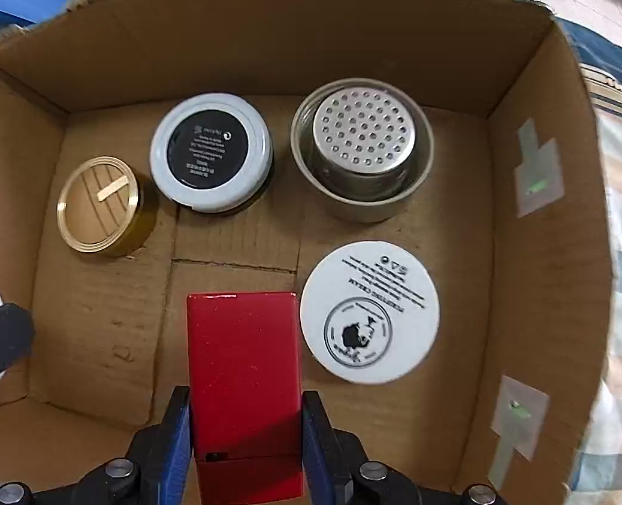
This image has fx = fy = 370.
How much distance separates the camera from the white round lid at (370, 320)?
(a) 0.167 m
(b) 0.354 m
(a)

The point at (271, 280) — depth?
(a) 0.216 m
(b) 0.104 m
(a)

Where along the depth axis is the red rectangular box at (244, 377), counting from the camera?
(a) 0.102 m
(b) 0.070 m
(a)

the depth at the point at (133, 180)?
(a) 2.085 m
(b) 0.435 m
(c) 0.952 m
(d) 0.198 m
(d)

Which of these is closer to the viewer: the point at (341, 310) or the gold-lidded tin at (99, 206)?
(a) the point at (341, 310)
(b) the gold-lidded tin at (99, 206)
(a)

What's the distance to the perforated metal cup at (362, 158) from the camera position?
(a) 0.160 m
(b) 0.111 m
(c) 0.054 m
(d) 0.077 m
(a)

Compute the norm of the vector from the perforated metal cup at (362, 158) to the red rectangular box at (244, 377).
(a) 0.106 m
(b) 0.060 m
(a)

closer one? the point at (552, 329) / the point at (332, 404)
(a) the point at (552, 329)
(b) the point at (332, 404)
(a)

